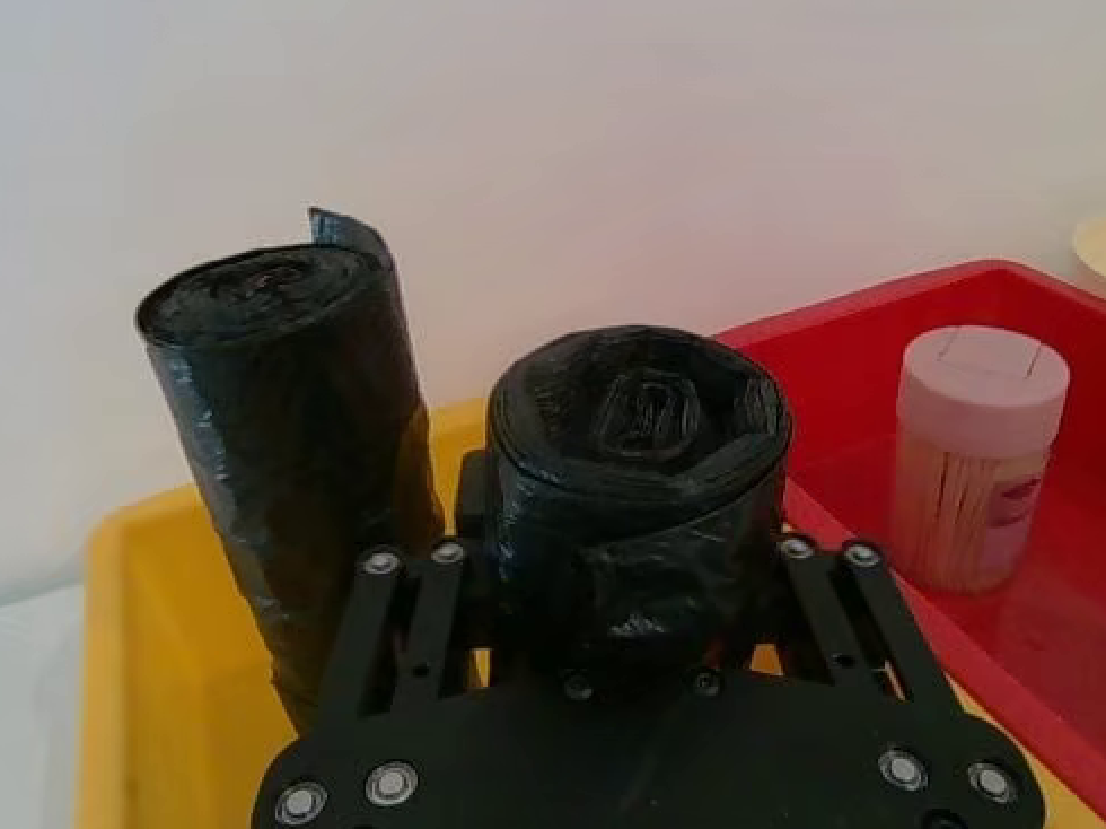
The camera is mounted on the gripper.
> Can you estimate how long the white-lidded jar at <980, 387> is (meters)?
0.09 meters.
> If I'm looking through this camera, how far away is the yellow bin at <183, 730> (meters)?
0.26 meters.
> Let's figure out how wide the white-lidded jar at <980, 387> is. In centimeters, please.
4 centimeters.
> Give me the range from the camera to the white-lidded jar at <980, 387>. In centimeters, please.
27 centimeters.
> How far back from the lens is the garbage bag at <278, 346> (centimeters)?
15 centimeters.
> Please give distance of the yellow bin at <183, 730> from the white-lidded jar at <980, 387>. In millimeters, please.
258 millimeters.
